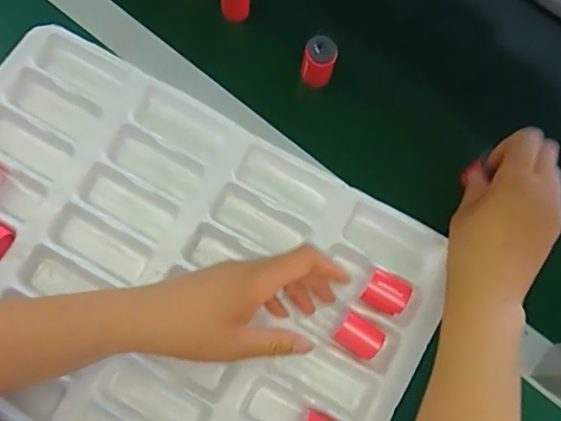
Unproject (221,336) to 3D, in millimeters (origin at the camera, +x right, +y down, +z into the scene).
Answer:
(-40, 85, 310)

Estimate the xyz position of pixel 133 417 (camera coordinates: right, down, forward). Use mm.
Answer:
(-121, 170, 368)

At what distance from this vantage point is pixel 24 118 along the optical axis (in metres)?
0.436

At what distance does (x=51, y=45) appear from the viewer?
0.467 metres

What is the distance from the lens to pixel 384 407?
1.250 feet

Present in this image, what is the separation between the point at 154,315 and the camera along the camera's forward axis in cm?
30.6

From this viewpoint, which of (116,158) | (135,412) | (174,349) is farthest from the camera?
(116,158)

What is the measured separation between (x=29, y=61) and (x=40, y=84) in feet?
0.091

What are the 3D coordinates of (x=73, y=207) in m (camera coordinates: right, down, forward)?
(-0.180, -0.002, 0.404)

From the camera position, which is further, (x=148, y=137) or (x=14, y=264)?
(x=148, y=137)

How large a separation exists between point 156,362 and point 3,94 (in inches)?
11.14

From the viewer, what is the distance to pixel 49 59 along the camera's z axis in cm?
46.7

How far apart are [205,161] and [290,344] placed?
193 millimetres

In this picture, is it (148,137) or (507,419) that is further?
(148,137)

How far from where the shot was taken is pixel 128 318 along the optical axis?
0.303m

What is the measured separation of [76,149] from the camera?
43.3 cm

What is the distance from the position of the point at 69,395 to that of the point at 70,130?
0.771 ft

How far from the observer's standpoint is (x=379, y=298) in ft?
1.322

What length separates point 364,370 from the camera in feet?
1.285

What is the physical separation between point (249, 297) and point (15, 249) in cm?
21.9

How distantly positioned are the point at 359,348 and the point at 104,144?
0.287m

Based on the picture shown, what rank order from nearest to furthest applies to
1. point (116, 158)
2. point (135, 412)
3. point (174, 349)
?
point (174, 349)
point (135, 412)
point (116, 158)

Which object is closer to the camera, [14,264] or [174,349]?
[174,349]
